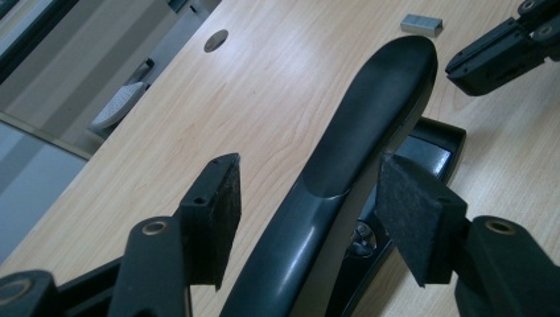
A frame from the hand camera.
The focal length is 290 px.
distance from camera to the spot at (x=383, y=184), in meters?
0.097 m.
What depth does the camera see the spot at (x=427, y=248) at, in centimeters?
7.3 cm.
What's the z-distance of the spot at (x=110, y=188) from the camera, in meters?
0.412 m.
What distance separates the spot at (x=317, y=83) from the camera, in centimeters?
30.6 cm.
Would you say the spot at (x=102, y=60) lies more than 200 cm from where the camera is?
No.
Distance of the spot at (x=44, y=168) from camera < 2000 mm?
Yes.
